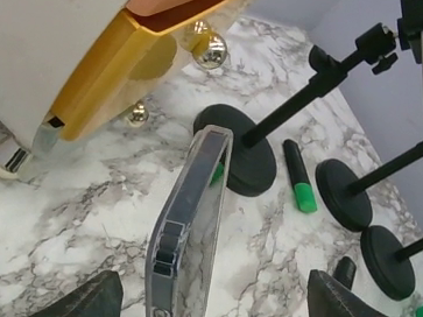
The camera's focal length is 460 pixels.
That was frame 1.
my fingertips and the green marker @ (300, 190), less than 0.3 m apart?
no
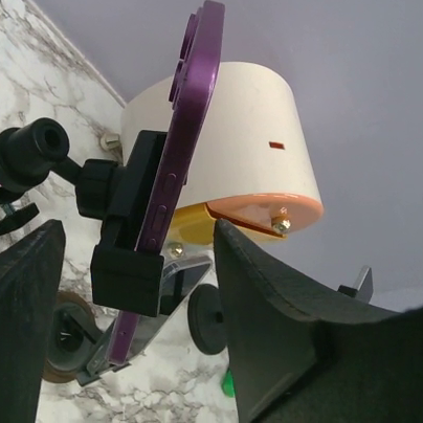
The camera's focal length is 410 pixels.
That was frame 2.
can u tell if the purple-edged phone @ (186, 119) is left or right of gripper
right
